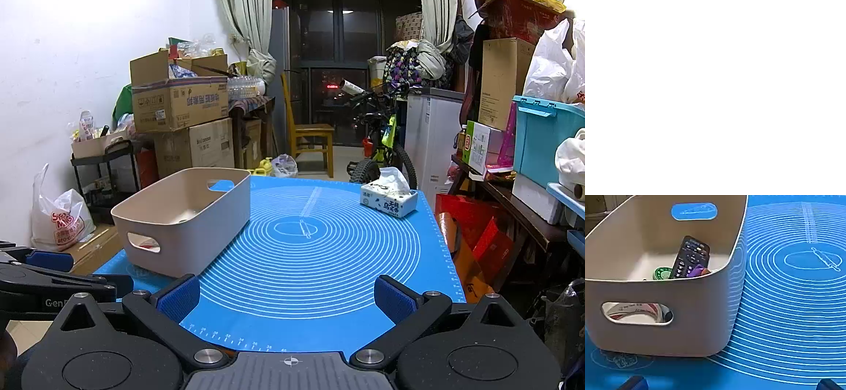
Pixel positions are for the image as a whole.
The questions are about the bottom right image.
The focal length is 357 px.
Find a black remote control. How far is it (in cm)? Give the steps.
Pixel: (689, 257)
Edge pixels: (676, 256), (706, 267)
Span in the image = sqrt((706 - 676)^2 + (267 - 256)^2) = 32 px
Physical span: about 5.0 cm
Distance from the camera = focal length * physical span / span in the image = 357 * 5.0 / 32 = 55.8 cm
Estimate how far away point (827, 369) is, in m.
0.381
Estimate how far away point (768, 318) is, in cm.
46.4
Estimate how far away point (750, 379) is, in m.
0.379
